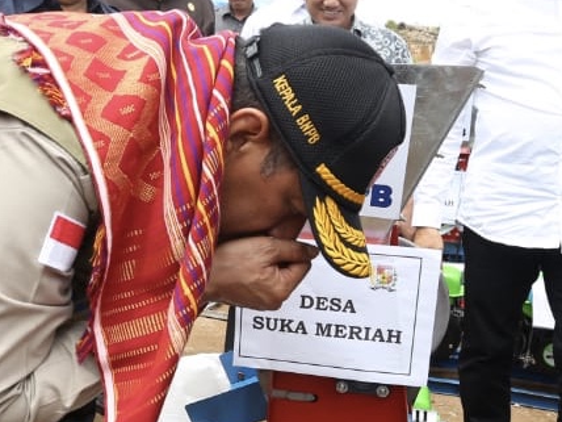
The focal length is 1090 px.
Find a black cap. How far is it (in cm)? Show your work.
Location: (330, 125)
Edges: (306, 28), (364, 276)
Size in the image = √((364 − 306)² + (276 − 28)²) = 255 px
True size ≈ 30.6 cm
Distance from the camera = focal length × true size ÷ size in the image = 1090 × 30.6 ÷ 255 = 130.8 cm
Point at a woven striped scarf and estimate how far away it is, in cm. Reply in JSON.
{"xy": [142, 199], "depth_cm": 128.8}
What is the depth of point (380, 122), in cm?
130.5
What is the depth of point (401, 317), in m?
1.710
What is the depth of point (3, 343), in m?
1.220
